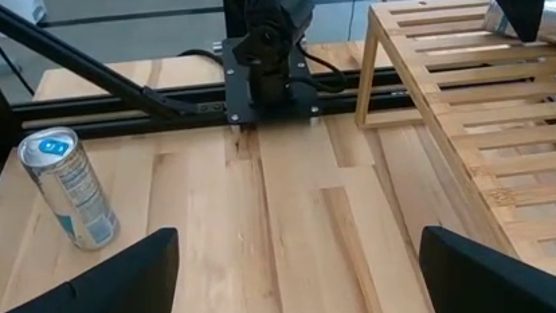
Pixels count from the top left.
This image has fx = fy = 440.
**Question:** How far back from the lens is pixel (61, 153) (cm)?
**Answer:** It's about 37.2 centimeters away.

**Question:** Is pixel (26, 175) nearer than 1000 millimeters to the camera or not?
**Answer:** yes

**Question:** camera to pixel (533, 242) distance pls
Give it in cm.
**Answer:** It's about 26.3 centimeters away.

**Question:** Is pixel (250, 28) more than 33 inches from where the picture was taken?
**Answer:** no

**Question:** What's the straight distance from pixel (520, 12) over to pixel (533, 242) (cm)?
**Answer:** About 21.8 centimeters.

